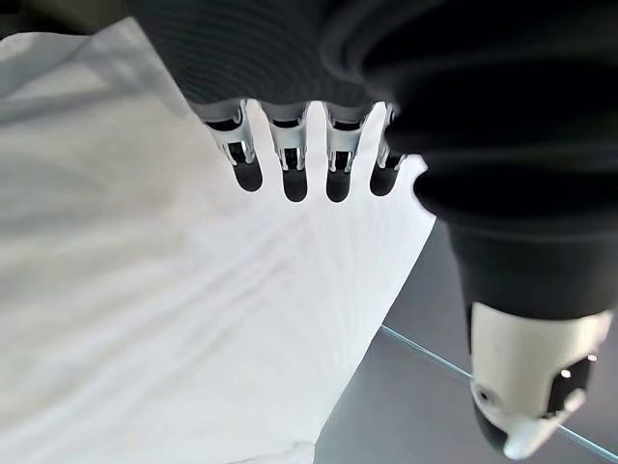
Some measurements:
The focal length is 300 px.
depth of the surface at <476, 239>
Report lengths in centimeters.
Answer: It's roughly 6.2 cm from the lens.
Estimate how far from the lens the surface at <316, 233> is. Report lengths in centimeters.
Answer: 35.0 cm.
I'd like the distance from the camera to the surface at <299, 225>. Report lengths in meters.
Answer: Roughly 0.317 m.
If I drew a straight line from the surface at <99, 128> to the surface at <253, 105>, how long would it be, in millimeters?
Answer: About 96 mm.
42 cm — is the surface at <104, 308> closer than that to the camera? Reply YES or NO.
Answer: YES.
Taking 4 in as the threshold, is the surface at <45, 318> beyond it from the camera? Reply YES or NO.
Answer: YES.
